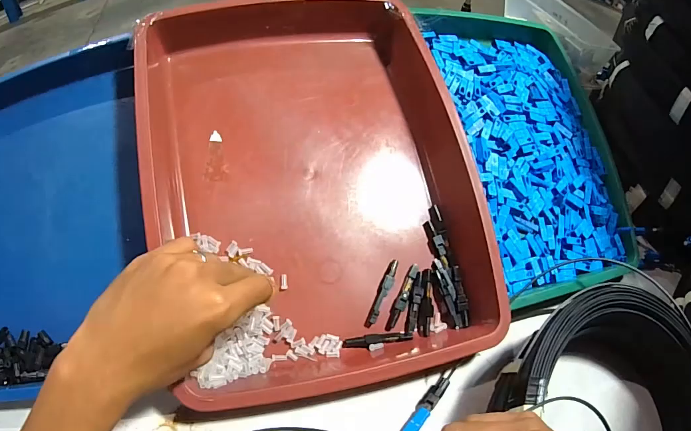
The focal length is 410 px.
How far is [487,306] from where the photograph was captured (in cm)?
32.2

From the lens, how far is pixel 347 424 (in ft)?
0.92

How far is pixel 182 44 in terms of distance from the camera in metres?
0.36

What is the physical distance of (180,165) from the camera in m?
0.33

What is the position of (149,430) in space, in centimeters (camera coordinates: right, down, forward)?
(-14.3, 16.1, 25.1)

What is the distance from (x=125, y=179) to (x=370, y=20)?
0.30 meters

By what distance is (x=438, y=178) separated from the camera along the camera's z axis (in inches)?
14.47

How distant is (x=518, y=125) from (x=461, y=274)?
0.18 metres

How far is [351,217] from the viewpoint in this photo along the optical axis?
1.167 ft

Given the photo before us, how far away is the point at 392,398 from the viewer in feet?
0.98

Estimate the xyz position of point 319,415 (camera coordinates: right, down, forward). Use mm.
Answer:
(-15, 150, 283)

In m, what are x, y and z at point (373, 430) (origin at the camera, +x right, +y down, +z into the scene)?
(0.027, 0.160, 0.280)

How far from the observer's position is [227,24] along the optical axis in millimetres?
365

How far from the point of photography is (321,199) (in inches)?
13.87
